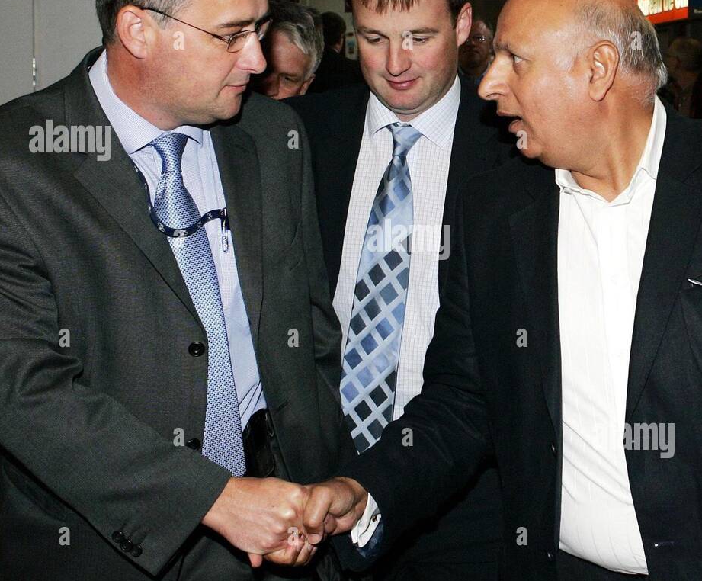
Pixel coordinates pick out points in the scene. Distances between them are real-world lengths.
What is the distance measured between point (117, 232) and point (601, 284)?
3.31 feet

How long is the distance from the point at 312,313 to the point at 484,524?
865 millimetres

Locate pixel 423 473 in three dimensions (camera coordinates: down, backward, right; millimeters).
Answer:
(436, -2491, 173)

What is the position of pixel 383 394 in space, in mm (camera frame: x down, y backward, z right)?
(288, -2887, 89)

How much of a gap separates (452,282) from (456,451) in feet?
1.36

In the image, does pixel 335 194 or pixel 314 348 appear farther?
pixel 335 194

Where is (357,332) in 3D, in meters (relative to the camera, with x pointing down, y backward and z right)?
(0.12, -2.92, 0.02)

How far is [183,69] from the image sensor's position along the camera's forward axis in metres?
2.26

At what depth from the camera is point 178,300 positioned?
2190mm

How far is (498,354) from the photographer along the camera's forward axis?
7.74ft

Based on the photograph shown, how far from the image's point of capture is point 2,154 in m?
2.11

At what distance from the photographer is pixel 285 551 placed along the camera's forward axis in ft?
7.40

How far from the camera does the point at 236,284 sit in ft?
7.82

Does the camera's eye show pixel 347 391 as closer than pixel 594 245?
No

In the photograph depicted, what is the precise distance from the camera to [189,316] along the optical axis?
2.20 metres

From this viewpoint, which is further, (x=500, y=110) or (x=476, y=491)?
(x=476, y=491)

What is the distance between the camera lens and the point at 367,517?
246 cm

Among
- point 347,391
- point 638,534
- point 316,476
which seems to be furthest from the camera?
point 347,391

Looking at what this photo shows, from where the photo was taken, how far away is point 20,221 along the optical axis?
2.09 m

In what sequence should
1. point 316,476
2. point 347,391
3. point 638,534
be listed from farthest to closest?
point 347,391 → point 316,476 → point 638,534

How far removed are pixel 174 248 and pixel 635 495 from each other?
3.59 feet

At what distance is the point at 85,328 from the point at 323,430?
0.67 m

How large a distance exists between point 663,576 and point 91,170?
1.41 metres
